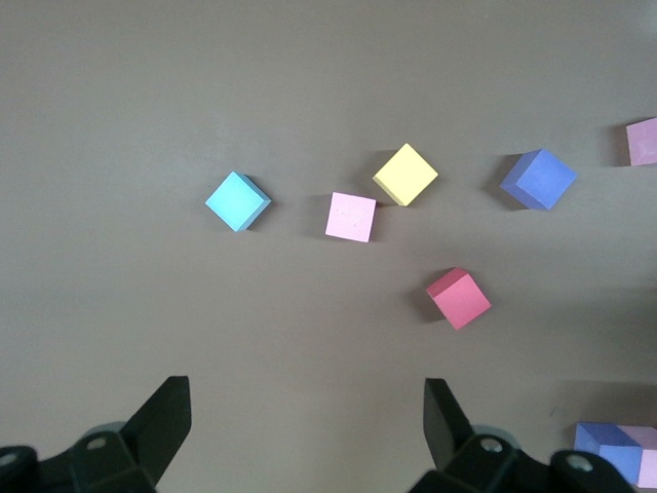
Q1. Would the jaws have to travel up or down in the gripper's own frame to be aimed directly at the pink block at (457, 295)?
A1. Down.

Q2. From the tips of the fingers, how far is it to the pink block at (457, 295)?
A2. 43.7 cm.

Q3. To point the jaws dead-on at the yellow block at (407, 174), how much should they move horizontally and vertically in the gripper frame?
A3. 11.1 cm to the right and 13.3 cm up.

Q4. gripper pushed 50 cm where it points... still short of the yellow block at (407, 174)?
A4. No.

